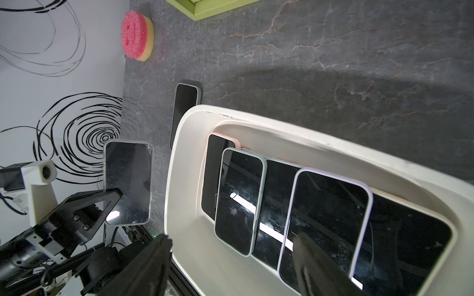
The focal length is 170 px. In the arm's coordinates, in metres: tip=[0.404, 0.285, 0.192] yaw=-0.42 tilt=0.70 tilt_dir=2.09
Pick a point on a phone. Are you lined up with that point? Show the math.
Phone: pixel (244, 165)
Going straight down, the gripper lands at: (293, 185)
Offset right in the picture ≈ -0.070 m
Offset up in the picture ≈ 0.016 m
Picture right, in the arm's axes = (cos(yaw), sin(yaw)) = (cos(-0.42), sin(-0.42)) = (0.913, -0.408)
Picture up, in the arm's axes = (-sin(yaw), cos(yaw)) = (0.408, 0.913)
Move = offset right * picture right + offset up * picture up = -0.070 * (0.913, -0.408) + 0.016 * (0.408, 0.913) = (-0.057, 0.043) m
Target = tip + move = (0.404, 0.285) + (-0.057, 0.043) = (0.347, 0.328) m
Distance to move = sqrt((-0.057)^2 + 0.043^2) = 0.071 m
Lined up (within 0.02 m)? 0.071 >= 0.02, so no
